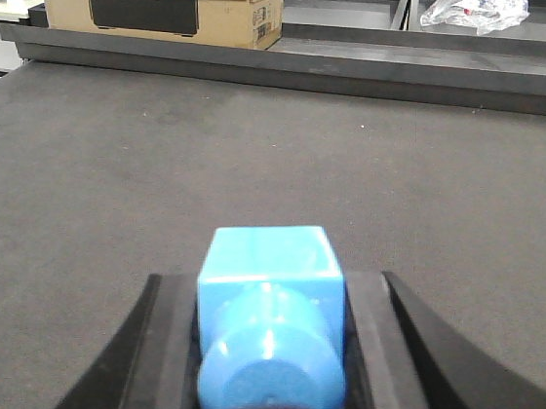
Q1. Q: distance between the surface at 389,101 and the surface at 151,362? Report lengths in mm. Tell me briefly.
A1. That's roughly 921 mm.

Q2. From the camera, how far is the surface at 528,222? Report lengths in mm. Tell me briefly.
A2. The surface at 528,222 sits about 662 mm away.

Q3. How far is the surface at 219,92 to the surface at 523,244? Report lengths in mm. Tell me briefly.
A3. That's roughly 617 mm.

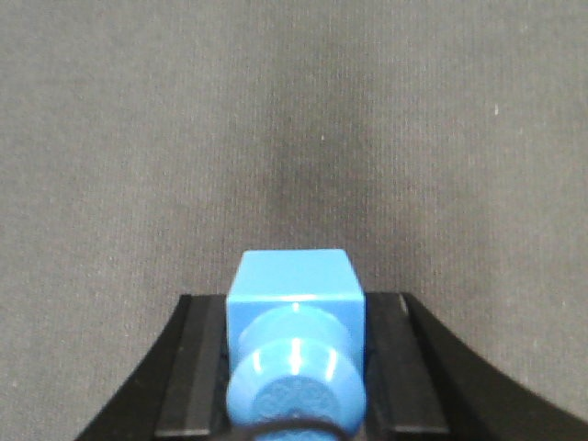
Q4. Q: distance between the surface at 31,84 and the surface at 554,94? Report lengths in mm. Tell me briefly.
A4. That's roughly 289 mm.

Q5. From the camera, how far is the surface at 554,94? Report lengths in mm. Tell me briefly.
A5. The surface at 554,94 sits about 250 mm away.

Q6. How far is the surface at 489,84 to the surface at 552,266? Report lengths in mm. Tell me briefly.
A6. That's roughly 103 mm.

